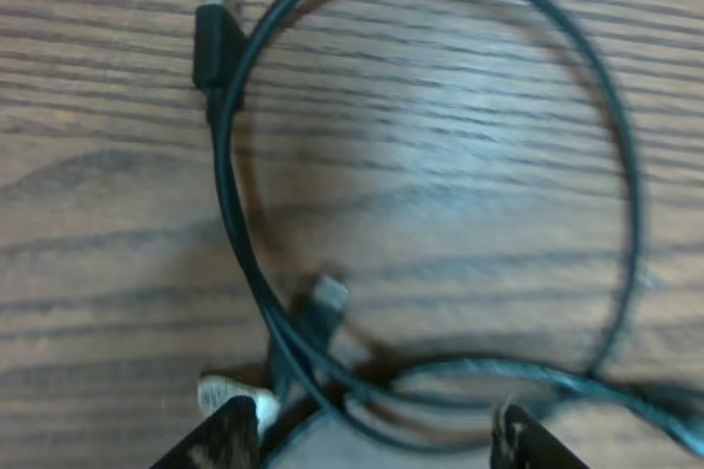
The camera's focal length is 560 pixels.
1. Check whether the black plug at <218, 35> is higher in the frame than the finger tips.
yes
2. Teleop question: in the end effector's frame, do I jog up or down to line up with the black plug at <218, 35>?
up
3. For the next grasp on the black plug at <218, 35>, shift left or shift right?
left
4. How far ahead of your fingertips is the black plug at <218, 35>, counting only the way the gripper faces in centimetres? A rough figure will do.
7
